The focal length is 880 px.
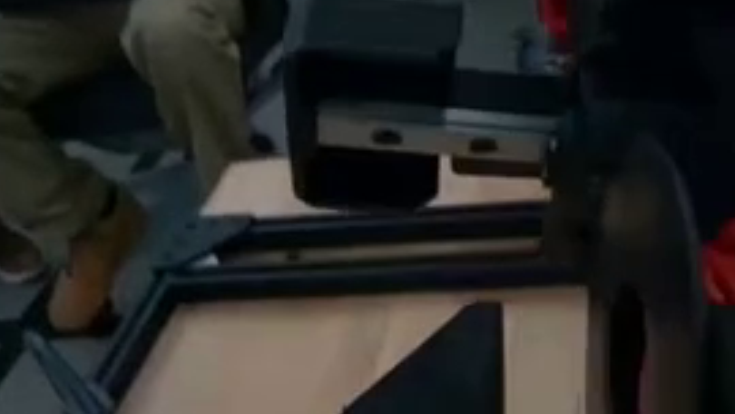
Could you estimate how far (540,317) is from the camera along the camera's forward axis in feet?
1.873

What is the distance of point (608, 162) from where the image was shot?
0.535ft

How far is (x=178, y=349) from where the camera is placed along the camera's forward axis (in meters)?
0.641

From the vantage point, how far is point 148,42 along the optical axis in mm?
1461

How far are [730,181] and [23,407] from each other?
1868mm

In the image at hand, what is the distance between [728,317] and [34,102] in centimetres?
174.0

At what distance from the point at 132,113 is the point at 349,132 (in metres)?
1.594

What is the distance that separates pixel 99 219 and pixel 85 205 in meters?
0.049

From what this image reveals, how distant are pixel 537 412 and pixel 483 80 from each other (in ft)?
1.200

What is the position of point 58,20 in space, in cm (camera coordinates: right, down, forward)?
(-53.2, -33.0, 166.3)

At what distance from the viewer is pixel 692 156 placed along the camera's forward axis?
154 millimetres

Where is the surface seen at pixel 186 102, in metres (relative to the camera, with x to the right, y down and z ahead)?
(-0.286, -0.172, 1.509)

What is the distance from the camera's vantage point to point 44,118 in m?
1.758

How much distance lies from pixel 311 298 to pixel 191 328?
86 millimetres

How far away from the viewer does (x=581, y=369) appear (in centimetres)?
52.7

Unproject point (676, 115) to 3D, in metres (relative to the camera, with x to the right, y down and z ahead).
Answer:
(0.058, -0.017, 0.158)

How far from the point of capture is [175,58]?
1.462 metres

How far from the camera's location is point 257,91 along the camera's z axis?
184.6 cm
